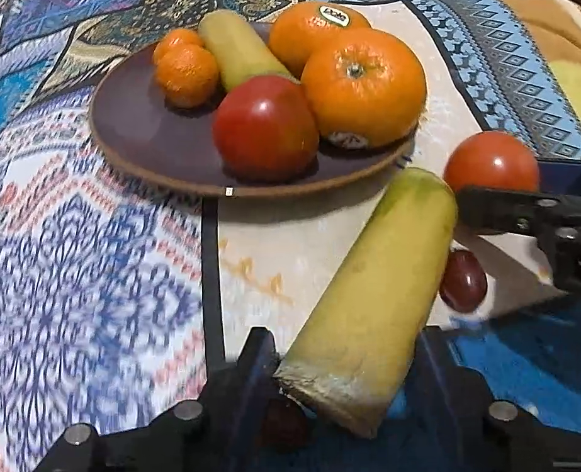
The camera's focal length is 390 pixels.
1. In three-dimensional space, how far apart are the spot at pixel (234, 293) and the big orange at (362, 89) (centimetres)? Roughly is fine. Spell it out.
Ten centimetres
2. Where in the image can you see a small dark red fruit?
(464, 278)
